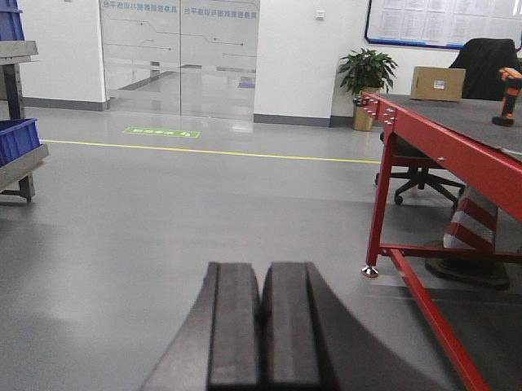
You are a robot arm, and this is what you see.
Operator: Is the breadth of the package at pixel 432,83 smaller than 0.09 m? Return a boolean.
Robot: False
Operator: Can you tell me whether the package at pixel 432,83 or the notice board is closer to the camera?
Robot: The package
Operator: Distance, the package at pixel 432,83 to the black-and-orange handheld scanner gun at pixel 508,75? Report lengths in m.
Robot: 0.58 m
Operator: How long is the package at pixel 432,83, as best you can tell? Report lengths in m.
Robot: 0.23 m
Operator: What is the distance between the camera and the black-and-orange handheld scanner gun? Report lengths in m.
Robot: 1.31 m
